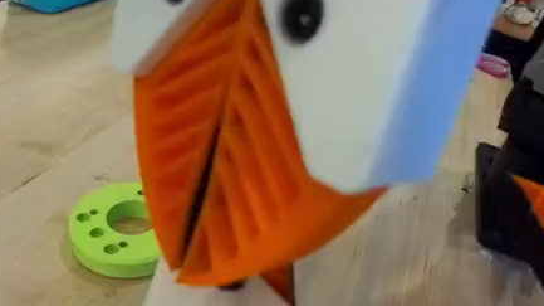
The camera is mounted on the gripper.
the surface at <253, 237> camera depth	12.0 cm
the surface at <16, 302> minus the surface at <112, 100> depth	-22.2 cm
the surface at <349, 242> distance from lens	39.5 cm
